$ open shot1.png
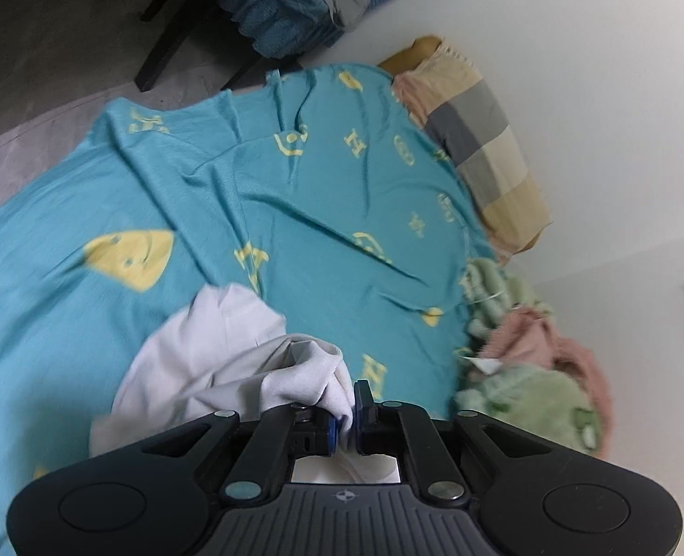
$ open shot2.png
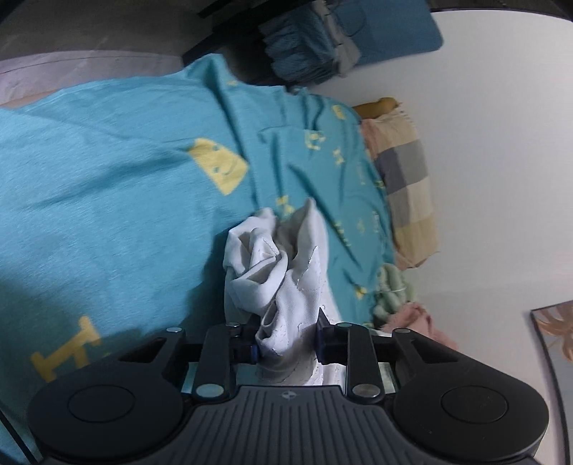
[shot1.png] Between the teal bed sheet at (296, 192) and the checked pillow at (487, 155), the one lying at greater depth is the checked pillow.
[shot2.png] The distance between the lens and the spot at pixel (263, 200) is 27.9 centimeters.
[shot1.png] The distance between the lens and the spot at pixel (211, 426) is 8.3 centimeters.
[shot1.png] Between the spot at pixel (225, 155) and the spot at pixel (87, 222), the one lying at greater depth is the spot at pixel (225, 155).
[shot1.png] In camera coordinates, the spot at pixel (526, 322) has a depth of 67.0 centimeters.
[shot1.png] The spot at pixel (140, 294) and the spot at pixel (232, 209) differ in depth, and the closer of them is the spot at pixel (140, 294).
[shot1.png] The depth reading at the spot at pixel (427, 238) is 65.0 centimeters.
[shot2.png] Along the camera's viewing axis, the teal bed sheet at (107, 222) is 13.3 centimeters out.
